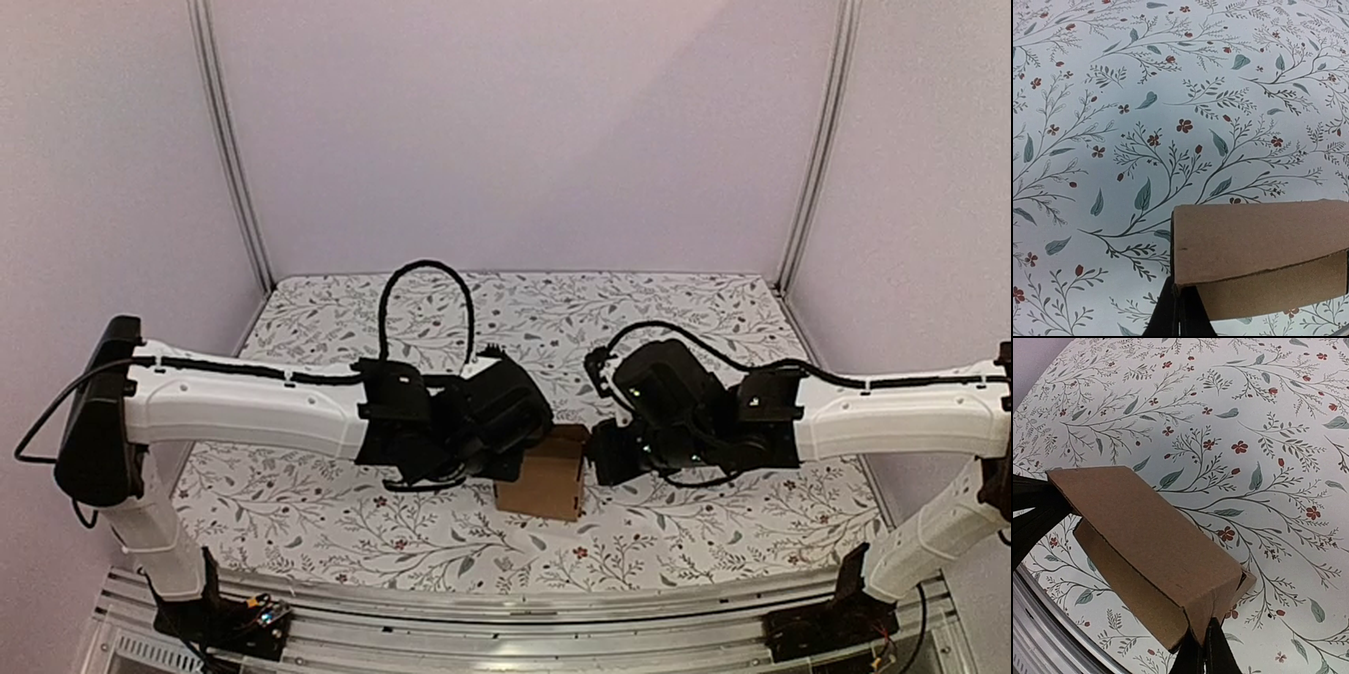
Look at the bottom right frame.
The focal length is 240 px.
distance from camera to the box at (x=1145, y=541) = 0.105 m
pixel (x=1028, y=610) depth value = 0.285 m
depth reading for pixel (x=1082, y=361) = 0.430 m
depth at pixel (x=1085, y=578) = 0.266 m
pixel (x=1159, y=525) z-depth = 0.121 m
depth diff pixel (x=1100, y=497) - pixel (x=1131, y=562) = 0.033 m
